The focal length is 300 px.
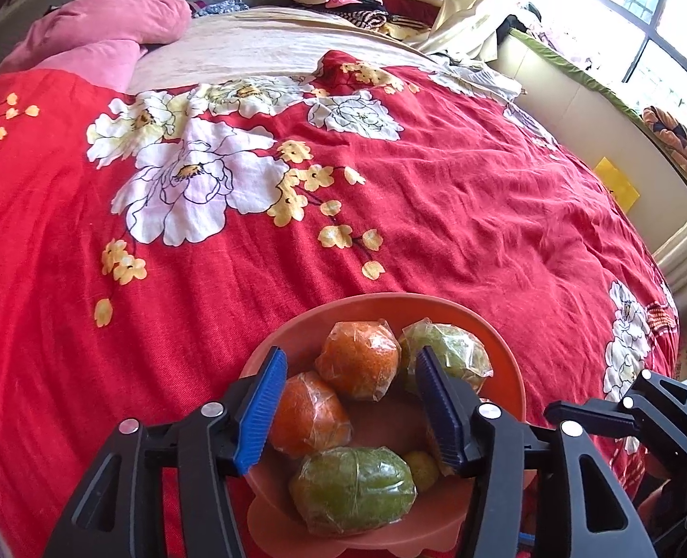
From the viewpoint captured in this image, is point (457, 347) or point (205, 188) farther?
point (205, 188)

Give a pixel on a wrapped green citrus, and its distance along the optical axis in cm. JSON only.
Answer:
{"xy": [354, 492], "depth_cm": 9.6}

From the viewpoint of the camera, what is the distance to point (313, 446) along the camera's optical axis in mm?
110

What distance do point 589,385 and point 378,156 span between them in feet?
0.857

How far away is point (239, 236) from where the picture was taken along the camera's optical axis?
0.183 meters

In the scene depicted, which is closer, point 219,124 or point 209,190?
point 209,190

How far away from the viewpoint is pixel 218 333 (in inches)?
5.78

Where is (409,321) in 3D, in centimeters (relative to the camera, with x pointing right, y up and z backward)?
(3.7, -2.4, -16.2)

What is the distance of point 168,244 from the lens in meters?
0.167

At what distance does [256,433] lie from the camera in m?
0.078

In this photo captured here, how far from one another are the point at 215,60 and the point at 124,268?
52.1 centimetres

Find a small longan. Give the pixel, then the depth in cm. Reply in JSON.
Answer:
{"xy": [421, 468], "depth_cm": 12.0}

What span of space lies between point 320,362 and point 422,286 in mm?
90

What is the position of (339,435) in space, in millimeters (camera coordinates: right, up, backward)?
(-2, -70, -119)

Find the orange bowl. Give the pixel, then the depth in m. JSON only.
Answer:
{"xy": [502, 355], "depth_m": 0.150}

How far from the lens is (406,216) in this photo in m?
0.217

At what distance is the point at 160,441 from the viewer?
6.5 centimetres

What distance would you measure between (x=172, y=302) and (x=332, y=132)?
20.0 centimetres

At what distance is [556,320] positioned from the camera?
18.2 centimetres

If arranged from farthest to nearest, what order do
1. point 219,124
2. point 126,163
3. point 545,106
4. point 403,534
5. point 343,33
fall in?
point 545,106 > point 343,33 > point 219,124 > point 126,163 > point 403,534
